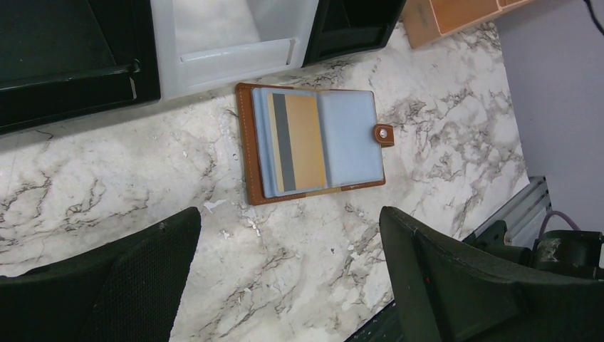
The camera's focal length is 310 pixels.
Find x, y, z, in mm, such that the gold credit card is at the fingertip point plus (x, y, z) along the camera axes x right, y down, z forward.
[-4, -78, 129]
